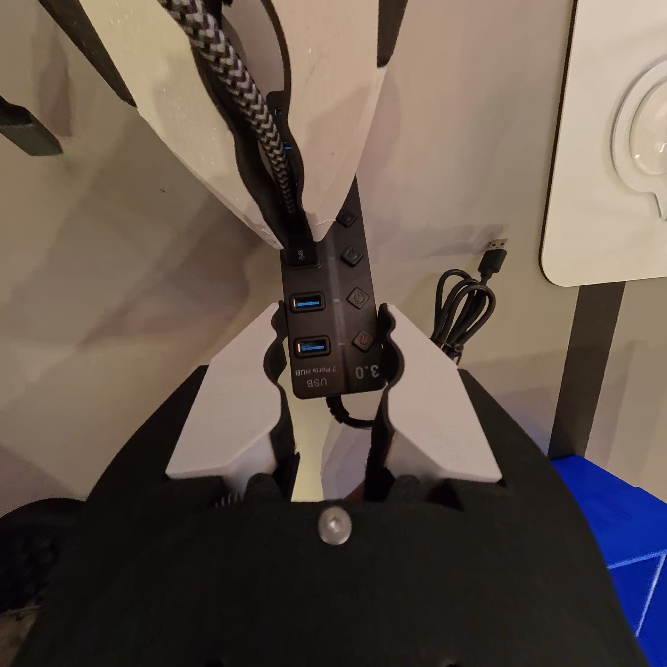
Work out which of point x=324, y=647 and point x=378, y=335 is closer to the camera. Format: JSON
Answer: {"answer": "point x=324, y=647"}
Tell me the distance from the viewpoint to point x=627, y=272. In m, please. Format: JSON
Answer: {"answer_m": 0.245}
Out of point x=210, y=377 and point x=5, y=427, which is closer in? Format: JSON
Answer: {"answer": "point x=210, y=377"}
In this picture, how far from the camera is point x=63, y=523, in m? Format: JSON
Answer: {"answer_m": 0.214}
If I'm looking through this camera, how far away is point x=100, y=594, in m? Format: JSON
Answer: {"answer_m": 0.044}
